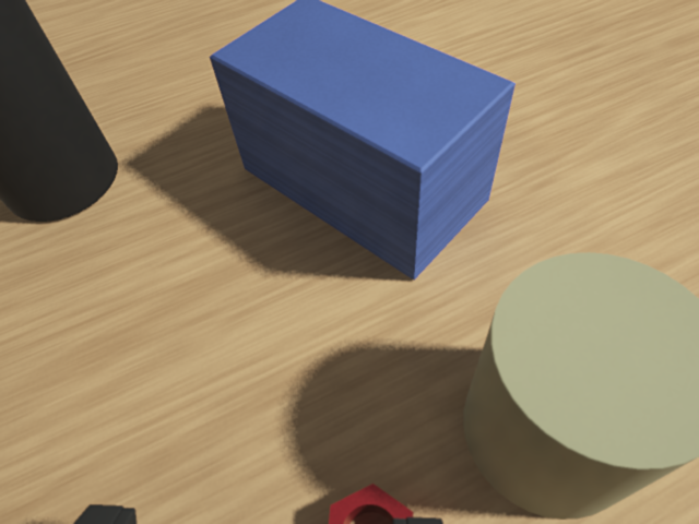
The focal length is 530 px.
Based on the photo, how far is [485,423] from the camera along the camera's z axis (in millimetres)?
97

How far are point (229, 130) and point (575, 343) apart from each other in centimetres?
13.5

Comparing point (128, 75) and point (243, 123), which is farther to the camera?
point (128, 75)

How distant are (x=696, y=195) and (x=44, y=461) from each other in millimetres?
182

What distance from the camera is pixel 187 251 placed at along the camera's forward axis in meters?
0.151

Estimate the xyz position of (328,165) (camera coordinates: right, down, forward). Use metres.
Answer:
(-0.005, -0.024, 0.130)

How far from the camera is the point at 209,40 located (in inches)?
8.32

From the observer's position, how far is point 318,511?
0.360 feet

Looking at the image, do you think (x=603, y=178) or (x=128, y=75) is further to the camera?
(x=128, y=75)

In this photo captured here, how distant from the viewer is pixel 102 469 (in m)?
0.117

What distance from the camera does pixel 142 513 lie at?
0.112 meters

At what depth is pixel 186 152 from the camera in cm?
17.5

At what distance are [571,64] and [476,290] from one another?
103 millimetres

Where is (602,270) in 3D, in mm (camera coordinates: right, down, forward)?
(44, 1, 91)

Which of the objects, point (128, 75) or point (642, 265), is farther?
point (128, 75)

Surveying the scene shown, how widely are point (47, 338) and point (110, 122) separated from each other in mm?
85

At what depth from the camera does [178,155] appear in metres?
0.174
